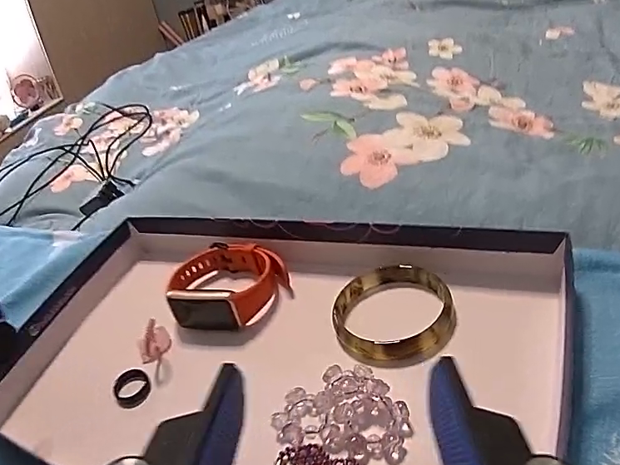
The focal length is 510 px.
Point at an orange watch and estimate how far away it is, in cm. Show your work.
Pixel: (204, 310)
Opposite edges: (176, 319), (277, 255)
Span in the image = √((277 - 176)² + (319 - 255)²) = 120 px
Physical span ≈ 7.0 cm
Distance = focal length · physical span / span in the image = 510 · 7.0 / 120 = 29.8 cm
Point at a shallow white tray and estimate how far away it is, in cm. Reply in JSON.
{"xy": [51, 403], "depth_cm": 25.9}
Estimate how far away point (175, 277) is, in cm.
30.2
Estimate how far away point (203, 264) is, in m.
0.319
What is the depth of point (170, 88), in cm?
109.7
